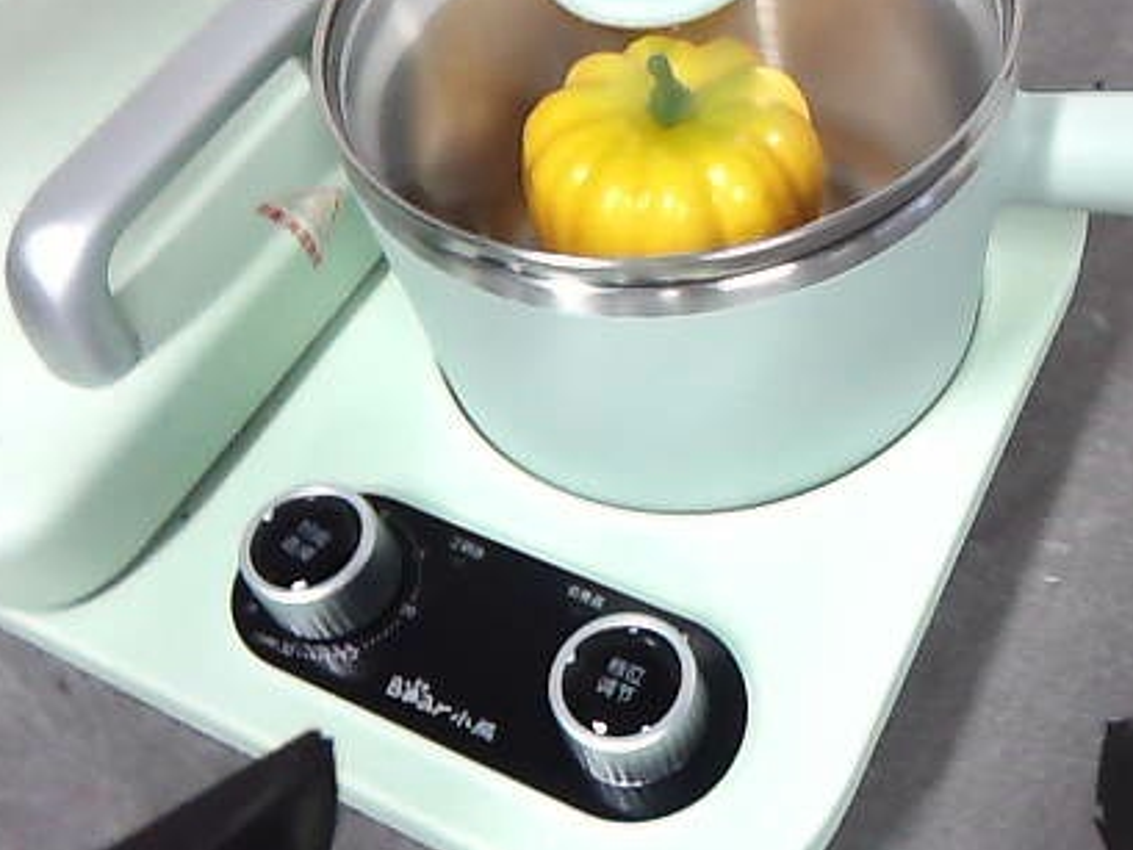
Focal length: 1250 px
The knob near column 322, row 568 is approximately 1.3 in in width.
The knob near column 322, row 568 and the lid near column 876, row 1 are 7.4 in apart.
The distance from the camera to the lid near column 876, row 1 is 11.9 in.
